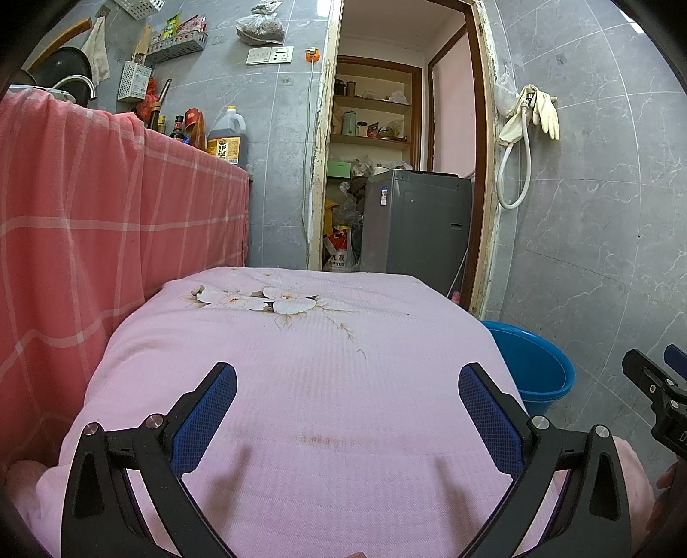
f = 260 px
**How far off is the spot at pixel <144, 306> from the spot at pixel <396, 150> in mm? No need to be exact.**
2243

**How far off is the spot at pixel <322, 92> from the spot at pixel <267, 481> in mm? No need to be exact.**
1017

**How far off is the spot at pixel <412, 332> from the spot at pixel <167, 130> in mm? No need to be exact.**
1031

